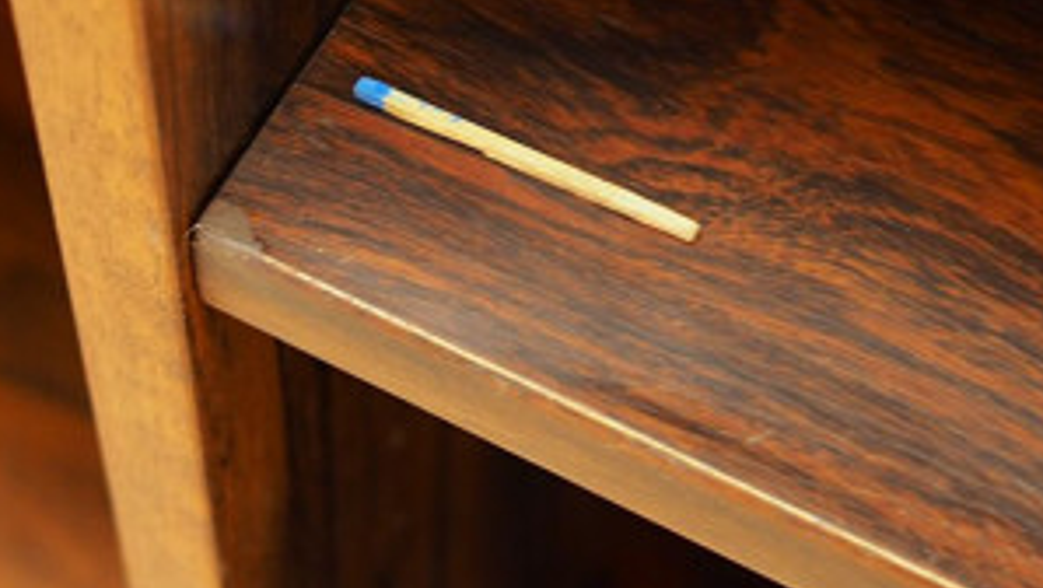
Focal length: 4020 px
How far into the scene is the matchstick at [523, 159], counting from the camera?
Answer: It's 44.0cm away.
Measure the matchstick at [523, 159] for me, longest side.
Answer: That's around 4.1cm.
